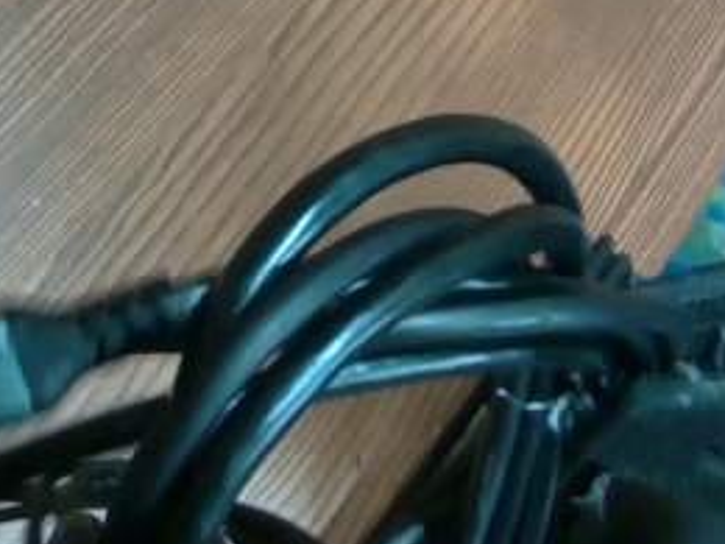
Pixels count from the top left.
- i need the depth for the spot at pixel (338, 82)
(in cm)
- About 45.2 cm.
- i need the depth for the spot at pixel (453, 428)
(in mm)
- That's 482 mm.
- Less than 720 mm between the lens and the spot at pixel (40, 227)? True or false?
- True.
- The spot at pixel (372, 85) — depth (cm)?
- The spot at pixel (372, 85) sits about 46.4 cm away.
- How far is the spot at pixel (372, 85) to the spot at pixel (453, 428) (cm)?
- It comes to 17.8 cm.
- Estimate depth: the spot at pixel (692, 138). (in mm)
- That's 605 mm.
